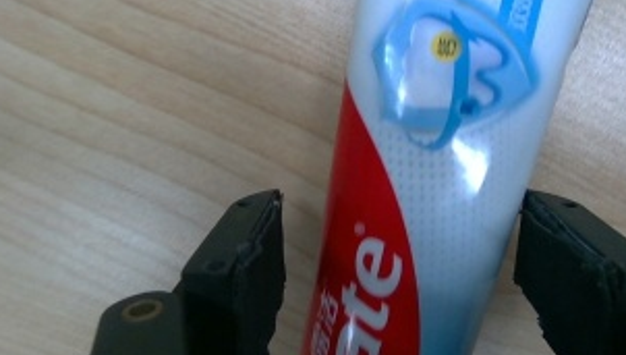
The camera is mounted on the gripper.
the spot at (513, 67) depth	84 millimetres
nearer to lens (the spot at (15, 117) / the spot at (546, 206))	the spot at (546, 206)
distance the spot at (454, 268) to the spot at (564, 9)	55 millimetres
